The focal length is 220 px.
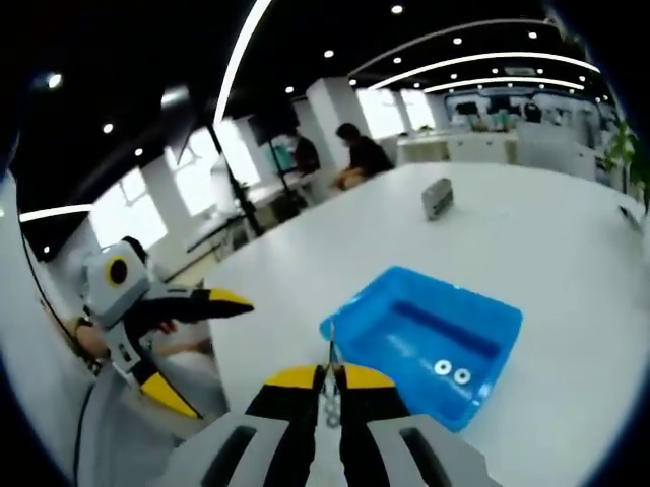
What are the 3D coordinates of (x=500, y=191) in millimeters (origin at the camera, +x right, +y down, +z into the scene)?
(490, -194, 446)

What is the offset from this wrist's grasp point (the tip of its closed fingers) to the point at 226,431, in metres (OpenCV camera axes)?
(-0.034, -0.010, -0.082)

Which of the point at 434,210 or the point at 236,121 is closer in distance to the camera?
the point at 434,210

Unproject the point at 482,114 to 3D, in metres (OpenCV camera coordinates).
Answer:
(3.233, -3.033, 2.834)

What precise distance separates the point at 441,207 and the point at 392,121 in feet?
16.992

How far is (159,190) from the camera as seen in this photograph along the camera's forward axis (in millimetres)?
2928

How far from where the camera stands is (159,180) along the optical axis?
287.7 centimetres

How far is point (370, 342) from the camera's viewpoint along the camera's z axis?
0.233m

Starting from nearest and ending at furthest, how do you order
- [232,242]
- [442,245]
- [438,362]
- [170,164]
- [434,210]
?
[438,362] < [442,245] < [434,210] < [232,242] < [170,164]

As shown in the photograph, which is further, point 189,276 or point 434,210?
point 189,276

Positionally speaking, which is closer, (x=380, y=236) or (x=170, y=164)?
(x=380, y=236)

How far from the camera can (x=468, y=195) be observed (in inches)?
19.06

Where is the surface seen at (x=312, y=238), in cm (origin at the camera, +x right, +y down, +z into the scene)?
(-4.1, -5.4, 56.9)

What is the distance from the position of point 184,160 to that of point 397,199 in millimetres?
4059

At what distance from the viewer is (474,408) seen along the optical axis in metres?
0.091

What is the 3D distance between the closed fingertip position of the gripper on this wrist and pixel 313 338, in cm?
15.5

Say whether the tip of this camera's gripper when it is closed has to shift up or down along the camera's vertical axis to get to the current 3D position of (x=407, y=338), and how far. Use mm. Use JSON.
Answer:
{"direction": "down", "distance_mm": 27}

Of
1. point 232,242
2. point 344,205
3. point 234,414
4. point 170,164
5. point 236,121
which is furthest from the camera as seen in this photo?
point 236,121

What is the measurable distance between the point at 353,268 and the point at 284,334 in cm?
16.8

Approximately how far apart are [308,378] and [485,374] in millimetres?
178

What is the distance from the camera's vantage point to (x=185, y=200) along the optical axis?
322.3cm

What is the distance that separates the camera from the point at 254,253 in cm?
63.1

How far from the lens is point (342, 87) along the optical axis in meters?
3.051

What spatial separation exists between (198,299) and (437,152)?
3.277 meters

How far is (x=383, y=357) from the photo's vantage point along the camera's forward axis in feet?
0.687

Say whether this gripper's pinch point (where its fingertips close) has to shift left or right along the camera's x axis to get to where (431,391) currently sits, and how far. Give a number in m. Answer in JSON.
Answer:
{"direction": "right", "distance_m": 0.091}

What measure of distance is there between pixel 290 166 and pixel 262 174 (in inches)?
93.23
